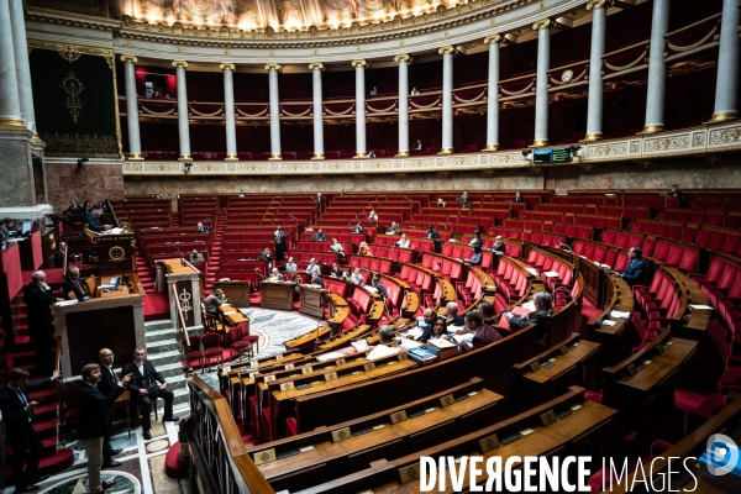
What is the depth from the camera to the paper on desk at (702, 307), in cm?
459.4
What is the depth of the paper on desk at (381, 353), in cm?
488.7
